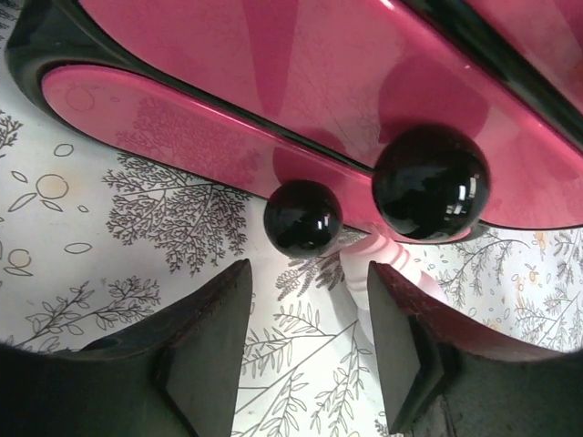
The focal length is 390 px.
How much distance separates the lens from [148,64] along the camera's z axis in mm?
94

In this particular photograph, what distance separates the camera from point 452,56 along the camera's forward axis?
2.91 inches

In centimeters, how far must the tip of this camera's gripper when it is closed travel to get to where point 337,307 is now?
5.6

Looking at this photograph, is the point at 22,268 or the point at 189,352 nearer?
the point at 189,352

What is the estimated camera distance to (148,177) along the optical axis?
157 millimetres

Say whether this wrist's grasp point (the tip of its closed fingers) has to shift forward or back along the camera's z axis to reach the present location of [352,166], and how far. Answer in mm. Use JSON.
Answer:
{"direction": "back", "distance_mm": 20}

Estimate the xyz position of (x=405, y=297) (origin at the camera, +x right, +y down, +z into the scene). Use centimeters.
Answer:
(3.0, 2.1, 10.2)

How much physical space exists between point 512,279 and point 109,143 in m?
0.290

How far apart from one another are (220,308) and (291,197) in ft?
0.181

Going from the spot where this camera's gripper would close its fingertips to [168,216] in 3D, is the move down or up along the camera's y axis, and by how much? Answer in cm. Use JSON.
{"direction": "up", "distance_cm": 2.1}

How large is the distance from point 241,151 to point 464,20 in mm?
80

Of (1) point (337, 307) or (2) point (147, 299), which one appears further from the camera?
(1) point (337, 307)

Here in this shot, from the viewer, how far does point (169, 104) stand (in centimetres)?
10.9

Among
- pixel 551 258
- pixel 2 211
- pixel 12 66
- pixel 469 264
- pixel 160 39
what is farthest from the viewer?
pixel 551 258

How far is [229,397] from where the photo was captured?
4.25 inches

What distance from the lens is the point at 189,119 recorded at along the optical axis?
116mm

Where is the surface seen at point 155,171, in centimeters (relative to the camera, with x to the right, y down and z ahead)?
(-5.4, -1.9, 15.9)

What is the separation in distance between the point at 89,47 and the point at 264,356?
131mm

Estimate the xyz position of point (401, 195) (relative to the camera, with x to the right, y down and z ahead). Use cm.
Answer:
(2.8, -0.6, 9.8)

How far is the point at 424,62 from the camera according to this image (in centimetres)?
7.6

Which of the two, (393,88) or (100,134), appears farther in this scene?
(100,134)

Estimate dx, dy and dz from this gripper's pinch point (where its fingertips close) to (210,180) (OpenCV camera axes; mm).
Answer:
(-41, -36, 18)

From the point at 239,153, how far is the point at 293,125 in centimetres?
3.0

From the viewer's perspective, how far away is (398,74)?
8.1cm

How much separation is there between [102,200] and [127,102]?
0.049 metres

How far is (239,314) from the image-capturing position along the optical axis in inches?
4.70

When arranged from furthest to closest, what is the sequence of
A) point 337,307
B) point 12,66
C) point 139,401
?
point 337,307, point 12,66, point 139,401
